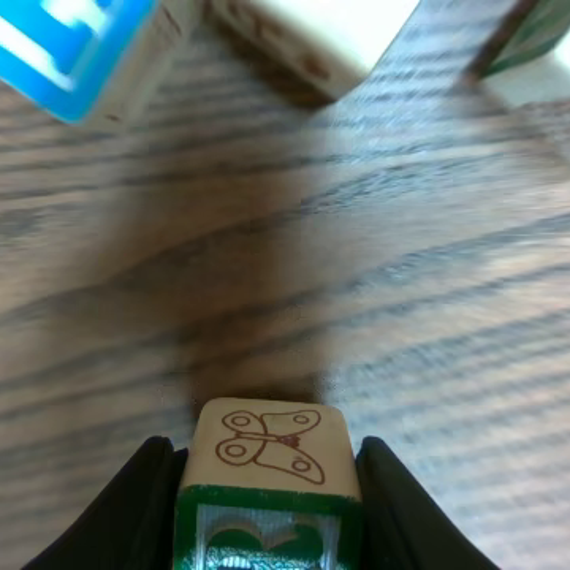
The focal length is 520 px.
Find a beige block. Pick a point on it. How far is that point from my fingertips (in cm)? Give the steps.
Where the fingertips would meet: at (246, 468), depth ~ 9.5 cm
Beige block: at (273, 445), depth ~ 9.1 cm
Ahead = object depth - fingertip depth = 9.1 - 9.5 = -0.4 cm
Right of the fingertips ~ 0.5 cm
Down from the fingertips ~ -0.5 cm
Straight-line distance = sqrt(ahead**2 + right**2 + down**2) = sqrt((-0.4)**2 + 0.5**2 + (-0.5)**2) = 0.8 cm
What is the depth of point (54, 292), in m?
0.117
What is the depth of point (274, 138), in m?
0.107
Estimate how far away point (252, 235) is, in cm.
11.2
